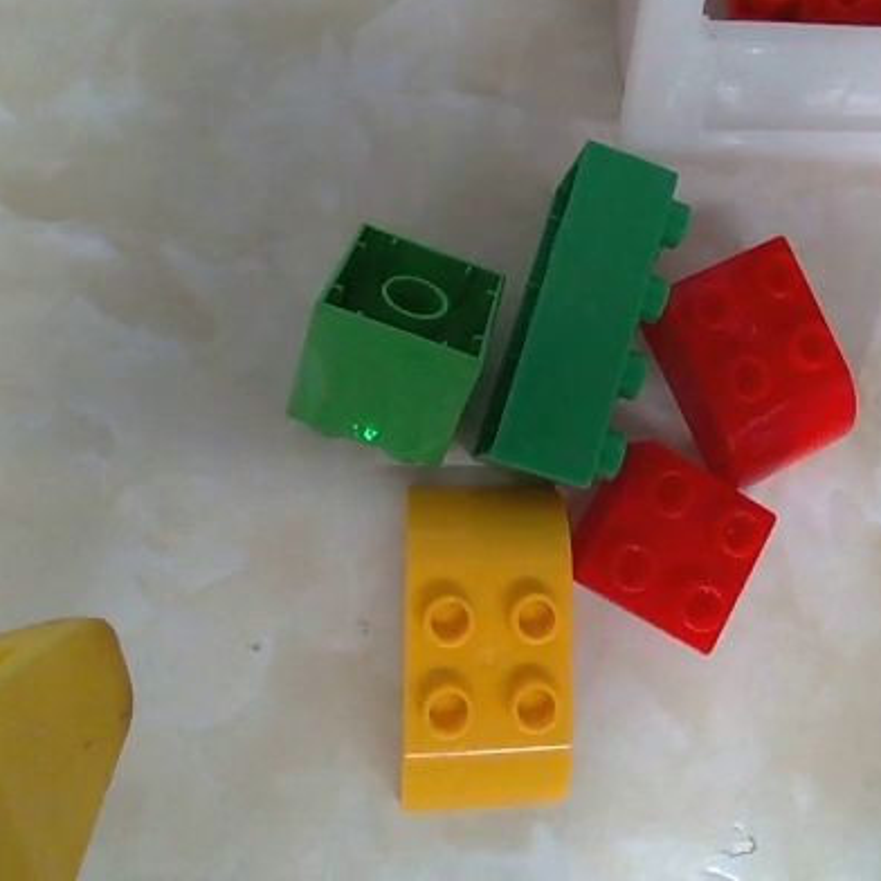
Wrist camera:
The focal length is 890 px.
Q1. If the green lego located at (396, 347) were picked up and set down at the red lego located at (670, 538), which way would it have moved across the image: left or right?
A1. right

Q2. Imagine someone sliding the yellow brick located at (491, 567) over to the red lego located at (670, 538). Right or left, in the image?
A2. right

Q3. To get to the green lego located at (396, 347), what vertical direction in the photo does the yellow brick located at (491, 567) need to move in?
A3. up

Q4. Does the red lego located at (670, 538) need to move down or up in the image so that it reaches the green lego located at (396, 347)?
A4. up

